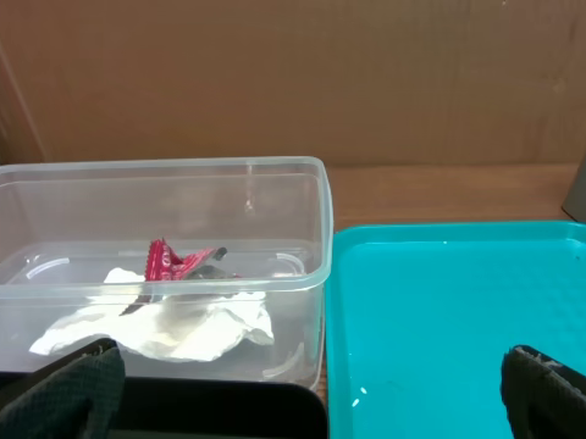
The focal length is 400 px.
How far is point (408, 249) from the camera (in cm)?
41.7
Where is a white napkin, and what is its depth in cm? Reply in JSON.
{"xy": [173, 331], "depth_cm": 27.3}
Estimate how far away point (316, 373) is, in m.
0.279
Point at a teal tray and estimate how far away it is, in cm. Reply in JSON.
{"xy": [451, 292], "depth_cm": 35.8}
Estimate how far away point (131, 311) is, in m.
0.258
